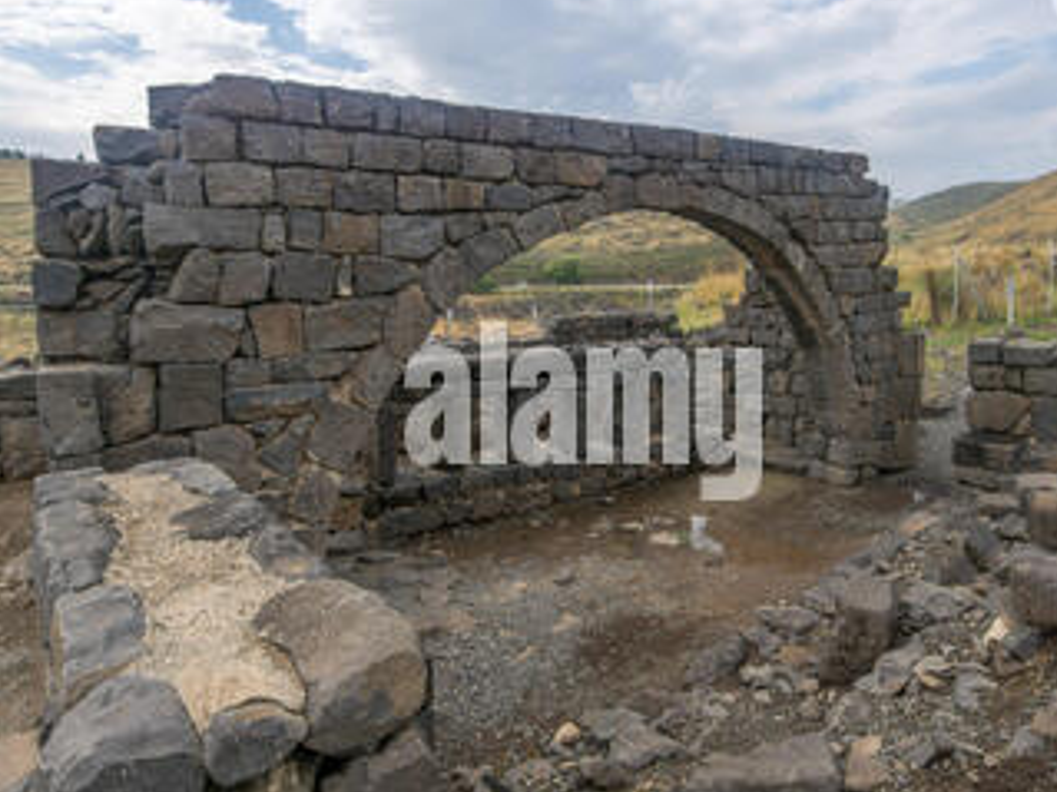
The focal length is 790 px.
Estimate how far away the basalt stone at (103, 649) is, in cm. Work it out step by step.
Edges: (66, 595), (65, 708)
Real size ≈ 33.9 cm
Apparent size = √((66 - 65)² + (708 - 595)²) = 113 px
Depth = focal length · real size / apparent size = 790 · 33.9 / 113 = 237.0 cm
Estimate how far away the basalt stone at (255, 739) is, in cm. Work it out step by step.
Edges: (202, 735), (306, 735)
Real size ≈ 25.3 cm
Apparent size = 306 - 202 = 104 px
Depth = focal length · real size / apparent size = 790 · 25.3 / 104 = 192.2 cm
